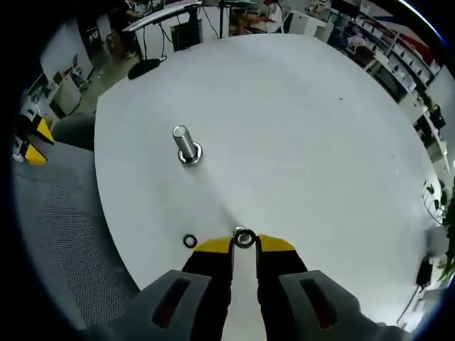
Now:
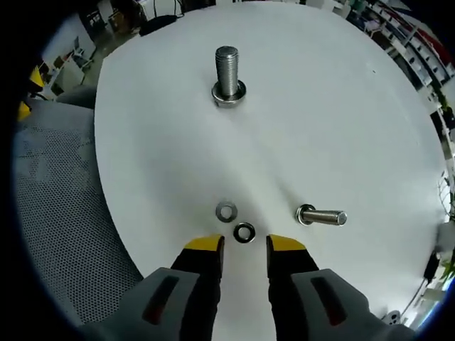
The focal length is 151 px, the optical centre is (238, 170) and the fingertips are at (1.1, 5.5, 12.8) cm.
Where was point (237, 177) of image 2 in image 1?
[197, 218]
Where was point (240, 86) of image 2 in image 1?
[197, 151]
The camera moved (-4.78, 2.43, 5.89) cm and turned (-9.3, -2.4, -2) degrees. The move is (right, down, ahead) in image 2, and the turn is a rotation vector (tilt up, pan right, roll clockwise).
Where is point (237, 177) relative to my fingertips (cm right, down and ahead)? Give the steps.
Match in image 1: (197, 218)
Lens distortion: too large to triangulate
Estimated depth: about 13.9 cm
Right of the camera = (x - centre x) * depth / focal length = (237 - 238) * 13.9 / 151 = -0.1 cm
Down from the camera = (y - centre y) * depth / focal length = (177 - 170) * 13.9 / 151 = 0.6 cm
From the fingertips = (right, down, depth) - fingertips = (-0.1, 0.6, 13.9) - (1.1, 5.5, 12.8) = (-1.2, -4.9, 1.1) cm
Between the fingers? no
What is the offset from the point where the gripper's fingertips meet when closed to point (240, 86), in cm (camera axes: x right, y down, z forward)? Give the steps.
Match in image 1: (197, 151)
Lens distortion: too large to triangulate
Estimated depth: about 14.4 cm
Right of the camera: about 0.3 cm
Down from the camera: about -9.1 cm
From the fingertips = (right, down, depth) - fingertips = (0.3, -9.1, 14.4) - (1.1, 5.5, 12.8) = (-0.8, -14.6, 1.6) cm
Between the fingers? no
